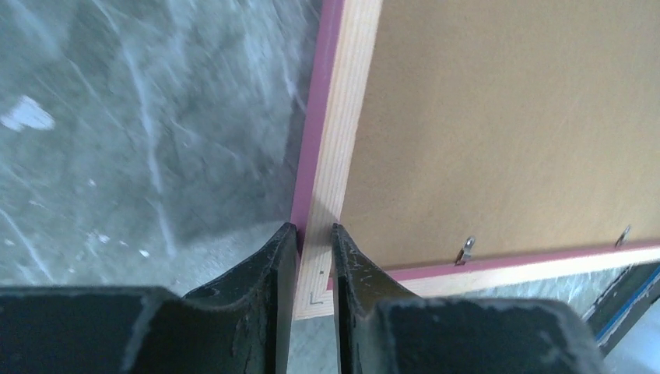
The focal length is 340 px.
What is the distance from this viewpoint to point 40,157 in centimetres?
11.1

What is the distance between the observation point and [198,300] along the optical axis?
68 millimetres

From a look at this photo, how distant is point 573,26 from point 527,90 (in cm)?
4.4

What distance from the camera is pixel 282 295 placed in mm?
96

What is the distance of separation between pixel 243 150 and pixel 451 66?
0.354ft

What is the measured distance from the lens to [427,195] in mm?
187

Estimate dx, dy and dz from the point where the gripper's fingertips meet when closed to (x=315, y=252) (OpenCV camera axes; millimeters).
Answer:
(0, 12, 6)

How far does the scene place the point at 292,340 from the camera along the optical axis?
0.187 metres

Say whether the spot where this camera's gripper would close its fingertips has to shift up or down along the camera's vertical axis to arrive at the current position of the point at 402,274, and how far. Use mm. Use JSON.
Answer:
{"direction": "down", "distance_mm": 33}

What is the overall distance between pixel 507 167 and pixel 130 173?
0.201 meters

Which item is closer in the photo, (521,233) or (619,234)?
(521,233)

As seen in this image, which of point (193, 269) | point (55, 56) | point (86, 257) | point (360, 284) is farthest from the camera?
point (193, 269)

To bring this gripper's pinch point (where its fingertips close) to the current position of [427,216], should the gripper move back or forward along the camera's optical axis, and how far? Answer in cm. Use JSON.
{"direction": "forward", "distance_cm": 4.4}

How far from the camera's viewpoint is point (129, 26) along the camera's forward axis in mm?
109

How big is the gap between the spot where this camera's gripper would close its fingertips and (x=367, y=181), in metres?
0.037

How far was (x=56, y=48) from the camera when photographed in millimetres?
103

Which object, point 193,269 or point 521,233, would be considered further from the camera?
point 521,233

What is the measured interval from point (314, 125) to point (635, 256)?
353 mm

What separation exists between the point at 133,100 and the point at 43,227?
0.184 feet

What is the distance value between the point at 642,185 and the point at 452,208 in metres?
0.210

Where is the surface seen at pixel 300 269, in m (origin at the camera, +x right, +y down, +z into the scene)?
(-0.013, 0.037, 0.154)

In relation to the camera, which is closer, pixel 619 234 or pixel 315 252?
pixel 315 252

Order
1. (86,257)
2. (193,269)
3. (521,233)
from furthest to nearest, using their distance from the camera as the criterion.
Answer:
1. (521,233)
2. (193,269)
3. (86,257)

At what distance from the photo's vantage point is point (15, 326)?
0.032m

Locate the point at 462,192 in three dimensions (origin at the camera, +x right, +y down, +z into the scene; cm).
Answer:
(7.9, 0.2, 19.8)

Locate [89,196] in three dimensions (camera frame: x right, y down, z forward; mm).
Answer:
(-88, 3, 121)

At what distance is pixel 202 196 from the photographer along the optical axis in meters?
0.139
